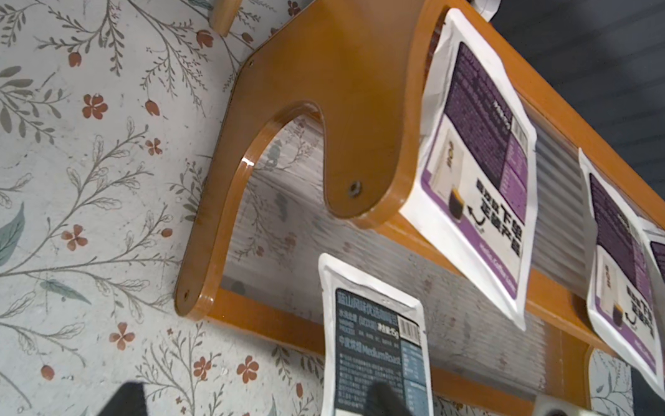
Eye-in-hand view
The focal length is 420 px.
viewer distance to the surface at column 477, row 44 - 24cm.
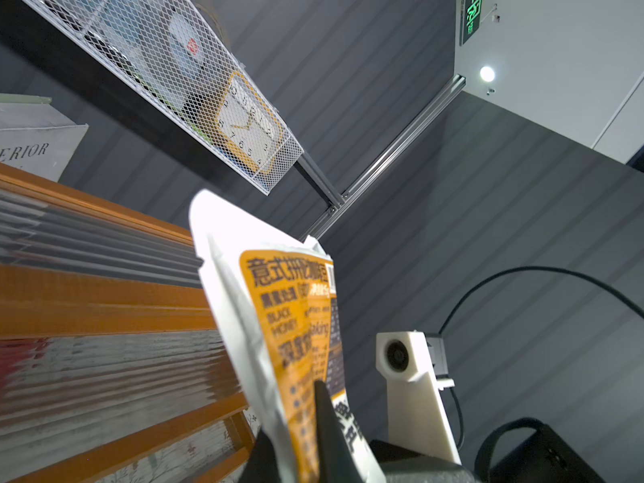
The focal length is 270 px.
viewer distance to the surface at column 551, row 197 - 67cm.
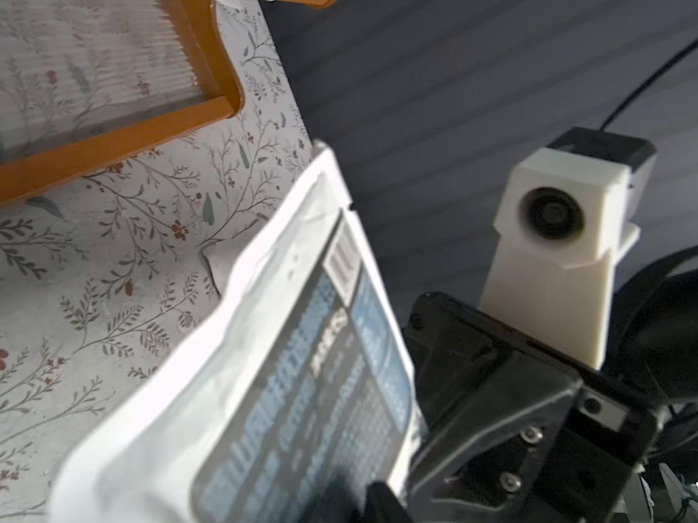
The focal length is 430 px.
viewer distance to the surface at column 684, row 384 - 22cm.
